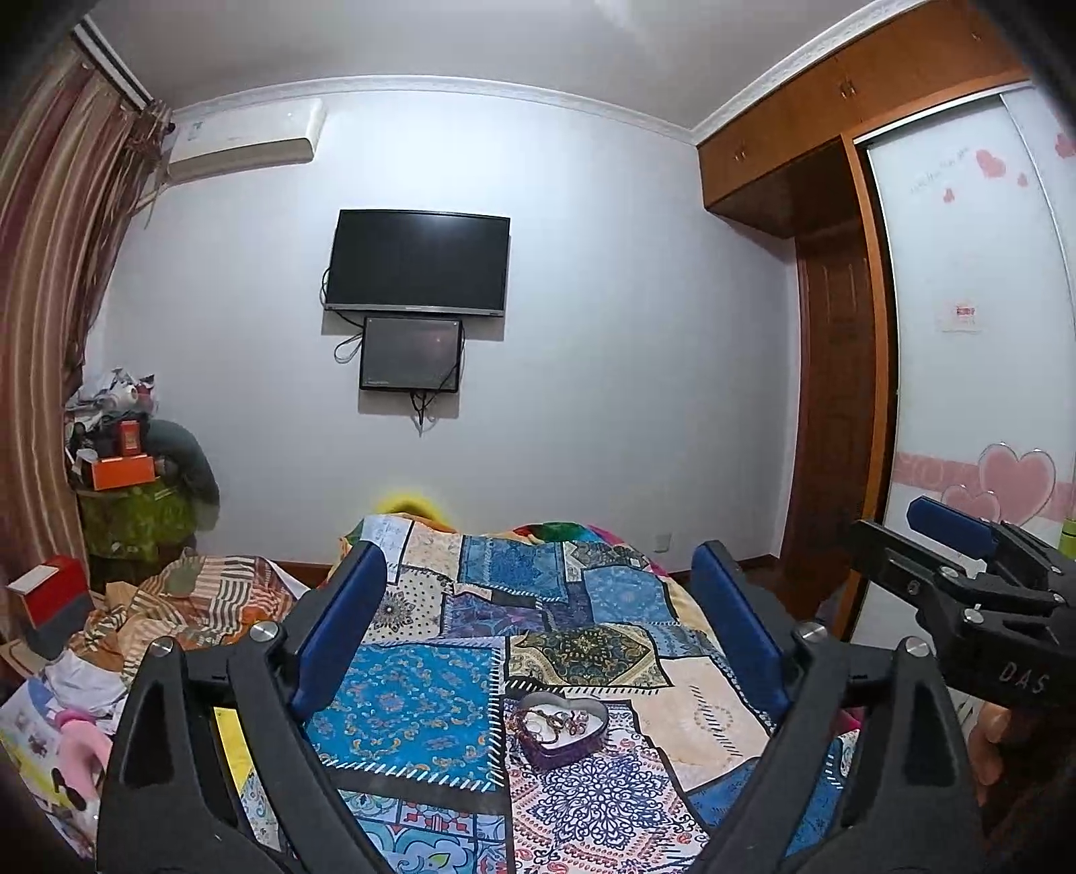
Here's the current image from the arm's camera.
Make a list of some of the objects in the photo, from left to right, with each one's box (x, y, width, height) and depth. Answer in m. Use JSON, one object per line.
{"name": "patchwork bedspread", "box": [305, 516, 550, 358], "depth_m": 0.318}
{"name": "black flat-screen television", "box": [324, 210, 186, 105], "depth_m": 1.439}
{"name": "small black monitor", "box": [360, 315, 103, 78], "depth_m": 1.495}
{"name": "purple heart-shaped box", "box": [516, 691, 93, 80], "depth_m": 0.313}
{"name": "wooden wardrobe", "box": [699, 0, 329, 636], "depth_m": 1.221}

